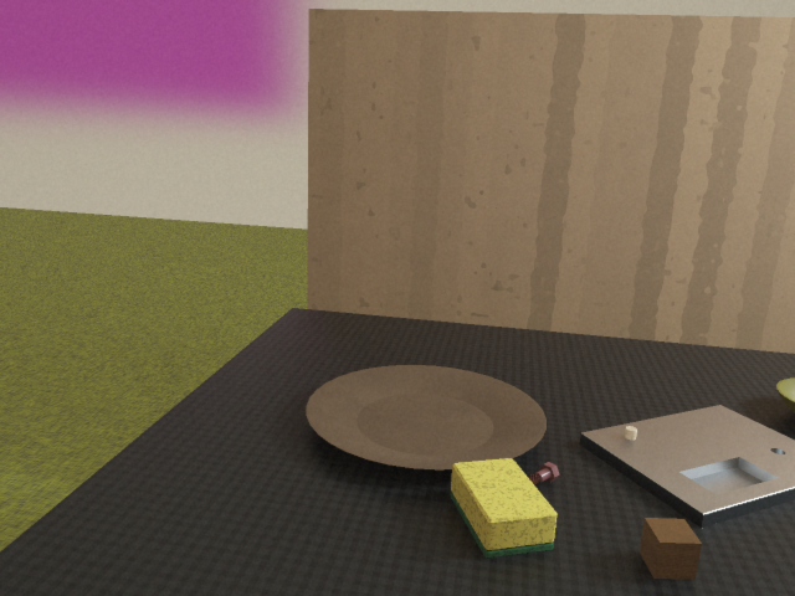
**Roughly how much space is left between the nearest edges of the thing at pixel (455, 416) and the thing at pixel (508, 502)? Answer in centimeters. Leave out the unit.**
1.0

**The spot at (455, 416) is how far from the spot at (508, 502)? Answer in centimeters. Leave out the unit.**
22.0

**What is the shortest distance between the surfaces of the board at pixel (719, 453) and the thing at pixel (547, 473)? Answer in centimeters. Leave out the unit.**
6.8

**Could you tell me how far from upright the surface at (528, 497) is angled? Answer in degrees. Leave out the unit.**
90

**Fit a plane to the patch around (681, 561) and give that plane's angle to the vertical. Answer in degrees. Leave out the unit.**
0

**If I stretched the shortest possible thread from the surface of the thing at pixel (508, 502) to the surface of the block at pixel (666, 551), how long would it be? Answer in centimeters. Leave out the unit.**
6.9

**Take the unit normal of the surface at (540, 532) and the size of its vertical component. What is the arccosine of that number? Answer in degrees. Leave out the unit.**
90

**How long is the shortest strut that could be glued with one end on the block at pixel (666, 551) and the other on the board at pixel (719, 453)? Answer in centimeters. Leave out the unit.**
4.9

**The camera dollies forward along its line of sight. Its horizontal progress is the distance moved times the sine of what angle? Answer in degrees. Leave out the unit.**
74

